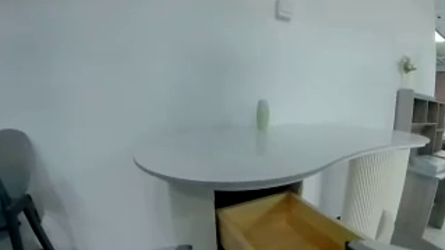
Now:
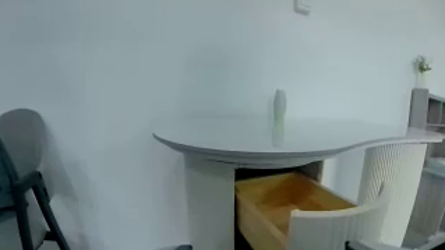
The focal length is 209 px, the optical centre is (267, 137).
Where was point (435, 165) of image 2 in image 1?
[421, 164]
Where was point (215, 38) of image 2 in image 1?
[196, 50]
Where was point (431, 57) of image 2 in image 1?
[416, 57]
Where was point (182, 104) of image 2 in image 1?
[165, 118]
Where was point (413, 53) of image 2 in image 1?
[398, 54]
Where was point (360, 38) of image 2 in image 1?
[343, 42]
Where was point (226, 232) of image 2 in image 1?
[210, 248]
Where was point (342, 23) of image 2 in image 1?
[325, 28]
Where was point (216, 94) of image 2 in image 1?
[200, 106]
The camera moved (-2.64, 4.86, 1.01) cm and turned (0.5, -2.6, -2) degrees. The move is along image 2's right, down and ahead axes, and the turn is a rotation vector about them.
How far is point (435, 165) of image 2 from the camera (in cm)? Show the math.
Match in image 1: (421, 164)
Lens distortion: too large to triangulate
Depth by eye ≈ 132.2 cm
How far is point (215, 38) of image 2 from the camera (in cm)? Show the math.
Match in image 1: (196, 50)
Lens distortion: too large to triangulate
Depth by eye ≈ 79.9 cm
